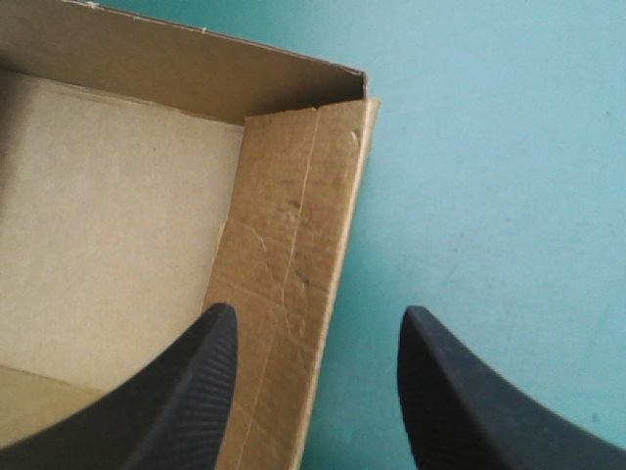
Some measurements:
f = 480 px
How far is the spot at (204,169) from where the picture was taken? Use inches. Digits only.
=> 11.6
How much farther into the scene does the spot at (380,273) lie than the spot at (292,219)? Use inches. Digits only.
=> 3.0
Work out how far the spot at (292,219) is from the spot at (380,273). Use inches. Digits only.
=> 3.8
